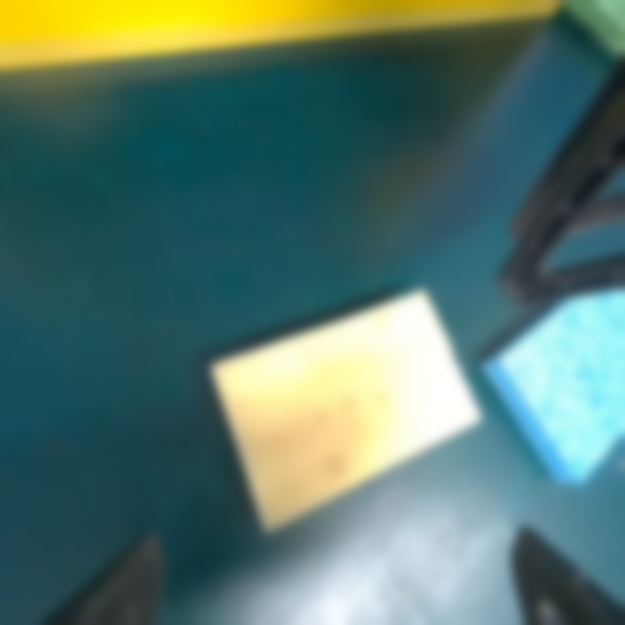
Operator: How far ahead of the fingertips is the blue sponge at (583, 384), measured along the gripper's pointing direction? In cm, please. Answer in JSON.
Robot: {"estimate_cm": 11}
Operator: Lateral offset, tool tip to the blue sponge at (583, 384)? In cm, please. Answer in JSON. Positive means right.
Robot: {"right_cm": 15}
